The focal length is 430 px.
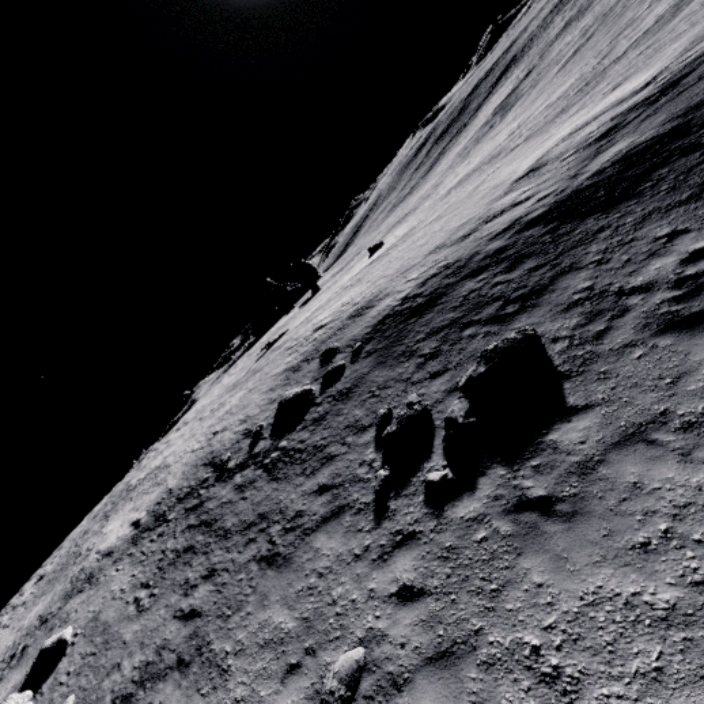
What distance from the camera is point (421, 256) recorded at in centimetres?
2048

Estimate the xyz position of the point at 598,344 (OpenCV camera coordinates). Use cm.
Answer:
(471, -13, 850)

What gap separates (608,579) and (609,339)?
464cm

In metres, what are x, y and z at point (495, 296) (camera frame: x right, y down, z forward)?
(4.08, -1.56, 12.63)

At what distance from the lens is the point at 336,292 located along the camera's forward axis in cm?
3346

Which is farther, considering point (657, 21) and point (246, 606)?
point (657, 21)

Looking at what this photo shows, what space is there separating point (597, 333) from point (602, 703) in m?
6.23

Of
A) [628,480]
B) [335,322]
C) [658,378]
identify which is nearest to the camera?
[628,480]

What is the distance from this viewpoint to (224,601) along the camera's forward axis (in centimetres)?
965

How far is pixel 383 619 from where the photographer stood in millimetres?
6853

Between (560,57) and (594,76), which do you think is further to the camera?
(560,57)

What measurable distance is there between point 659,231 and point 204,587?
530 inches

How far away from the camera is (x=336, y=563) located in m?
8.47

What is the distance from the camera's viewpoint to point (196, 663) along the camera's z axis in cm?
862

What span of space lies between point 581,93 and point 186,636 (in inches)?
1166

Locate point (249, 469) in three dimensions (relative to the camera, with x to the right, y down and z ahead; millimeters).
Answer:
(-3490, 3982, 14516)

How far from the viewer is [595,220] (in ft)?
39.7

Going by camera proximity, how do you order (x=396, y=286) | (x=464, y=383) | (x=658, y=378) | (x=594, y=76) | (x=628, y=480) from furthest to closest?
(x=594, y=76)
(x=396, y=286)
(x=464, y=383)
(x=658, y=378)
(x=628, y=480)

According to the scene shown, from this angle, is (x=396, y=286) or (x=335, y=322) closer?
(x=396, y=286)

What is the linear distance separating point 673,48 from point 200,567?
2509cm

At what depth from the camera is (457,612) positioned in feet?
20.4

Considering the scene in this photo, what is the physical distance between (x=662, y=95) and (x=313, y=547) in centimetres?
1778

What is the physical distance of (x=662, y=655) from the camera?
14.7 ft
